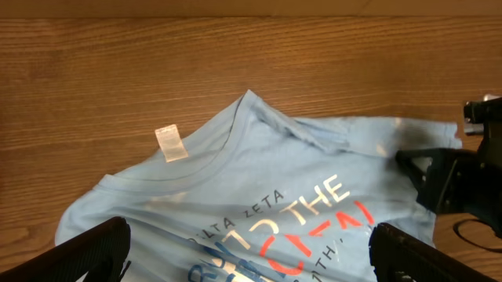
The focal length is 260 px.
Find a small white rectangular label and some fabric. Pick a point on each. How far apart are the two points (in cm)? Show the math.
Small white rectangular label: at (166, 133), depth ~ 32.0 cm
Fabric: at (260, 211), depth ~ 31.9 cm
Gap across the image ~ 15.3 cm
Depth gap = 32.0 - 31.9 = 0.1 cm
Distance = sqrt(gap across the image**2 + depth gap**2) = sqrt(15.3**2 + 0.1**2) = 15.3 cm
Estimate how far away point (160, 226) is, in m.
0.293
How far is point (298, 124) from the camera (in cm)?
35.0
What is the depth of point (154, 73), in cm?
33.4
